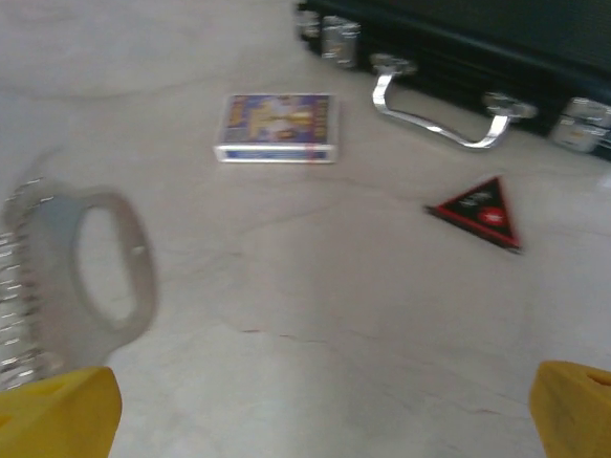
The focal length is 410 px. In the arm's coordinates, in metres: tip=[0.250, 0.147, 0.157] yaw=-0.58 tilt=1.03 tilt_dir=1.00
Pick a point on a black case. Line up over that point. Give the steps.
Black case: at (546, 43)
Spot straight below the gripper: (327, 451)
Offset right in the picture ≈ 0.153 m
Offset up in the picture ≈ 0.239 m
Picture right, in the arm's axes = (cos(yaw), sin(yaw)) = (cos(-0.58), sin(-0.58)) = (0.836, -0.548)
Picture up, in the arm's axes = (-sin(yaw), cos(yaw)) = (0.548, 0.836)
Move = offset right × picture right + offset up × picture up = 0.153 × (0.836, -0.548) + 0.239 × (0.548, 0.836) = (0.259, 0.116) m
Target = tip + move = (0.250, 0.147) + (0.259, 0.116) = (0.509, 0.263) m
Distance to move = √(0.259² + 0.116²) = 0.284 m
Lined up already (within 0.02 m)? 0.284 ≥ 0.02, so no
